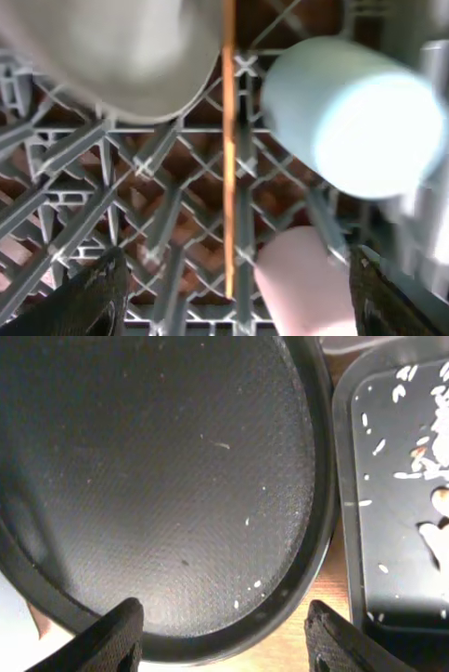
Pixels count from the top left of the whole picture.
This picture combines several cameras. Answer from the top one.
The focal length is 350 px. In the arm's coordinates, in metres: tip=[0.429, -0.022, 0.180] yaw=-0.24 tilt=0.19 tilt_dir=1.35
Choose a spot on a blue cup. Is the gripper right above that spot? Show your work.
Blue cup: at (355, 108)
Spot straight below the gripper: (240, 159)
Gap right in the picture: about 0.045 m
Gap up in the picture: about 0.035 m
Picture right, in the arm's axes = (cos(yaw), sin(yaw)) = (cos(-0.24), sin(-0.24)) = (0.971, -0.238)
Picture up, in the arm's axes = (-sin(yaw), cos(yaw)) = (0.238, 0.971)
Move = gap right * picture right + gap up * picture up = 0.045 * (0.971, -0.238) + 0.035 * (0.238, 0.971) = (0.052, 0.023) m
Goal = tip + move = (0.429, -0.022) + (0.052, 0.023) = (0.481, 0.001) m
Distance to move = sqrt(0.052^2 + 0.023^2) = 0.057 m
Lined up (within 0.02 m)? 0.057 >= 0.02, so no
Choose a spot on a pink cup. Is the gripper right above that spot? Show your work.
Pink cup: at (301, 282)
Spot straight below the gripper: (240, 159)
Gap right in the picture: about 0.040 m
Gap up in the picture: about -0.089 m
Picture right, in the arm's axes = (cos(yaw), sin(yaw)) = (cos(-0.24), sin(-0.24)) = (0.971, -0.238)
Picture up, in the arm's axes = (-sin(yaw), cos(yaw)) = (0.238, 0.971)
Move = gap right * picture right + gap up * picture up = 0.040 * (0.971, -0.238) + (-0.089) * (0.238, 0.971) = (0.018, -0.096) m
Goal = tip + move = (0.429, -0.022) + (0.018, -0.096) = (0.447, -0.118) m
Distance to move = sqrt(0.018^2 + (-0.096)^2) = 0.098 m
Lined up (within 0.02 m)? 0.098 >= 0.02, so no
